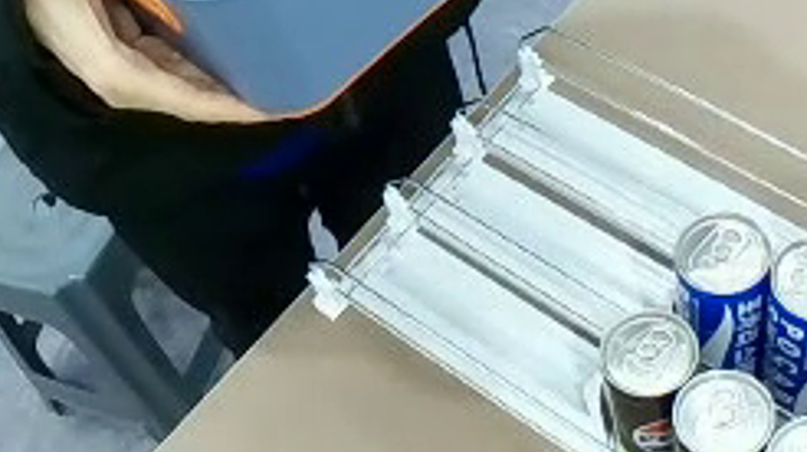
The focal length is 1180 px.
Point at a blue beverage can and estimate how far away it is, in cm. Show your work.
Location: (723, 250)
Edge pixels: (683, 293), (765, 293)
Size in pixels = 765 - 683 = 82 px
Actual size ~ 4.3 cm
Depth = focal length * actual size / size in pixels = 1180 * 4.3 / 82 = 61.9 cm
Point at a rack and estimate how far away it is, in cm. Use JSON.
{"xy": [533, 234], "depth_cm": 79.1}
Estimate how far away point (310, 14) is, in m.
0.528
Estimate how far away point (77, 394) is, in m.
1.787
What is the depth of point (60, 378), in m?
1.795
